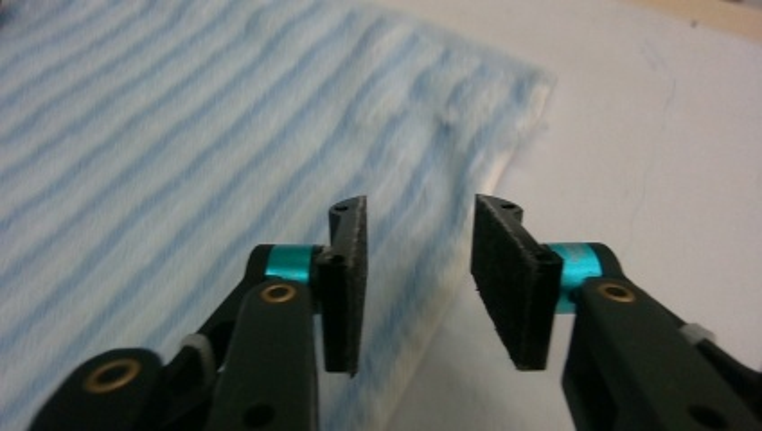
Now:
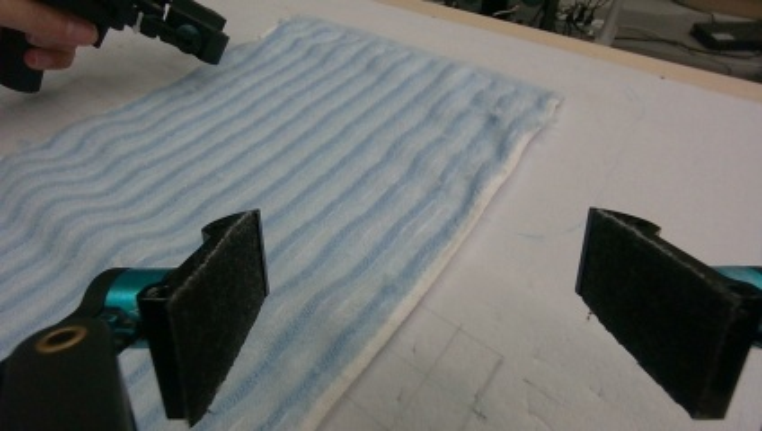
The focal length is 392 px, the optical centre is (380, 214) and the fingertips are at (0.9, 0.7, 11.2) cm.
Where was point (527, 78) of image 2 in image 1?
[498, 38]
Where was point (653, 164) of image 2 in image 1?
[697, 193]
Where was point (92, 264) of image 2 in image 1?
out of view
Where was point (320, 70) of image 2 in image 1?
[169, 38]
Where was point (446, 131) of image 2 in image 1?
[371, 157]
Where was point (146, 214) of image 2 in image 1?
out of view
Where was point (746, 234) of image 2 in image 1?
out of view
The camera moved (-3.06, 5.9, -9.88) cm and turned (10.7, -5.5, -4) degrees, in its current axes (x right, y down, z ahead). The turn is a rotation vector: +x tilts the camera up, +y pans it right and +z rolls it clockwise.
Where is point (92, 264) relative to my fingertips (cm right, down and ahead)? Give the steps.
Match in image 1: out of view, so can't triangulate
Depth ≈ 18.4 cm
Right of the camera ≈ -13.7 cm
Down from the camera ≈ 2.4 cm
Offset = (right, down, depth) - fingertips = (-13.7, 2.4, 18.4) - (0.9, 0.7, 11.2) = (-14.6, 1.7, 7.2) cm
Is that point where the fingertips would close? no
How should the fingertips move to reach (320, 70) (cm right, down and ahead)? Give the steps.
Match in image 1: (169, 38)
Lens distortion: small
With the camera's turn undone = (169, 38) rotated by (-10.7, 5.5, 4) degrees = (236, 114)
Shift in x = 236 - 320 = -84 px
Pixels from centre = 236 - 380 = -144 px
Depth = (focal length × move right - pixels from centre × move ahead) / shift = (392 × (-3.06) - (-144) × (-9.88)) / (-84) = (-1199.52 - 1422.72) / (-84) = -2622.24 / (-84) = 31.2 cm
Right of the camera = (x - centre x) × depth / focal length = (320 - 380) × 31.2 / 392 = -4.8 cm
Down from the camera = (y - centre y) × depth / focal length = (70 - 214) × 31.2 / 392 = -11.5 cm
Offset = (right, down, depth) - fingertips = (-4.8, -11.5, 31.2) - (0.9, 0.7, 11.2) = (-5.7, -12.2, 20.0) cm
Is that point where the fingertips would close? no
